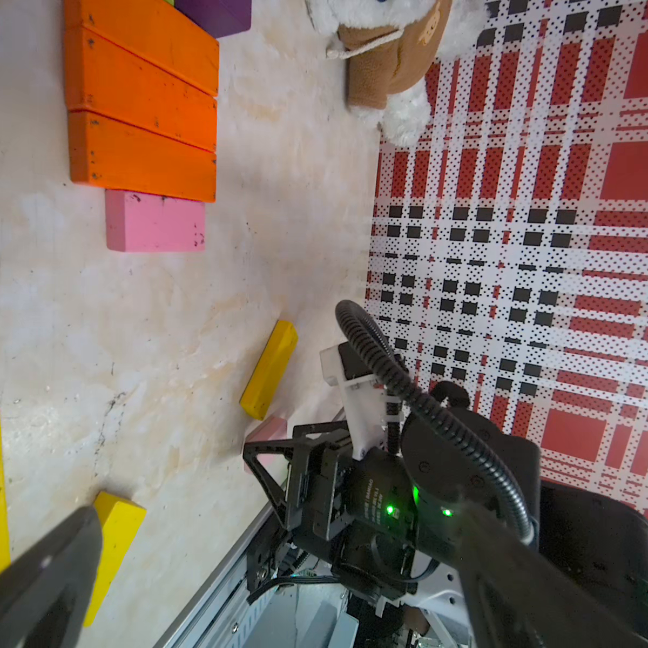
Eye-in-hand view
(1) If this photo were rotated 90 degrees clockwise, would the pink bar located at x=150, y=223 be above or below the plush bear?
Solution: above
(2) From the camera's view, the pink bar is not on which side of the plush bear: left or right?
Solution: right
